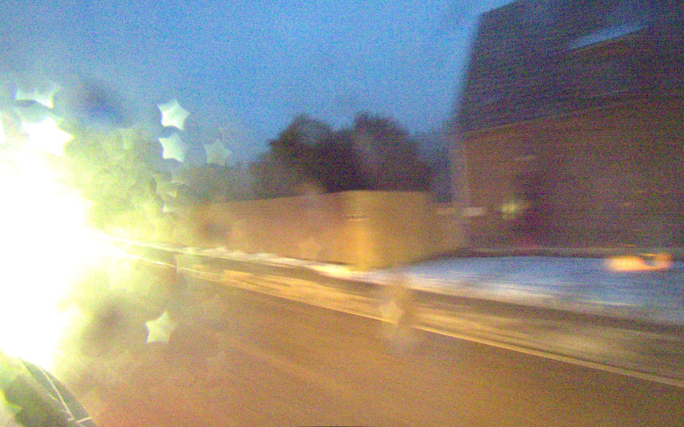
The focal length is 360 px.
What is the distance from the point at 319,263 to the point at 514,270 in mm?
4678

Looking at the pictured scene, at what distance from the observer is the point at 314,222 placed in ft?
30.9

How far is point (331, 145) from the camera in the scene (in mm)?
17337

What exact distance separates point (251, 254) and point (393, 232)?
16.4 feet

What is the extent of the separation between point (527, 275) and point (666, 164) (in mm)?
5219

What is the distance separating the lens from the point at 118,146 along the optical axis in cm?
5111

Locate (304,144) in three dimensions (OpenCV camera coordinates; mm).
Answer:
(-1485, -3003, 16198)

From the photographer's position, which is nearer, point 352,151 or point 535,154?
point 535,154

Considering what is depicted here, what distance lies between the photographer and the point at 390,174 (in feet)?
63.9

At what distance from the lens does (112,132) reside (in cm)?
5033

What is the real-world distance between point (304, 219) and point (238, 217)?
3.58 m

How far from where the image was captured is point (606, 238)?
386 inches

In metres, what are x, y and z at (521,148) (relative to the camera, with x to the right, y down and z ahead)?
(5.75, -1.93, 11.03)

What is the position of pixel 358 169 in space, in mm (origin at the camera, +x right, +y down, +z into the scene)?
(1163, -2289, 19341)

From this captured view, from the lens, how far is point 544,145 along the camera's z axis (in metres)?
10.7

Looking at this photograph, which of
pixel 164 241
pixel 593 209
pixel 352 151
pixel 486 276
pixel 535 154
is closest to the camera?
pixel 486 276

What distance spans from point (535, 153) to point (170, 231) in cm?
1530

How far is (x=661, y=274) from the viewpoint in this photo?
7.27 m

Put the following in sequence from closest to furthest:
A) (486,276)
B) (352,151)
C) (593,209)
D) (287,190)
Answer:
(486,276) < (593,209) < (287,190) < (352,151)

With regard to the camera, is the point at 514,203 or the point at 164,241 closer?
the point at 514,203

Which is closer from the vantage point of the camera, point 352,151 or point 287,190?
point 287,190

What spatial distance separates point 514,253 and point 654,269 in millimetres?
3812

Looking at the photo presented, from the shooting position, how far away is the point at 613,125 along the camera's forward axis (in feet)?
31.7
